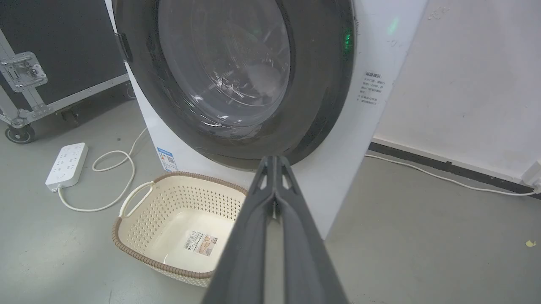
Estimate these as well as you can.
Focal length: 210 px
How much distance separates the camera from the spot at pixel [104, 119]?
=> roughly 1085 millimetres
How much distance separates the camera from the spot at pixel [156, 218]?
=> roughly 588 millimetres
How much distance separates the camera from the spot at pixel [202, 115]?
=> roughly 486 millimetres
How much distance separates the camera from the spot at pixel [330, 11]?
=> roughly 241 millimetres
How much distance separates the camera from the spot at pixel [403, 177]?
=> roughly 819 millimetres
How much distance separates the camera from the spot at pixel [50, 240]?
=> roughly 571 millimetres
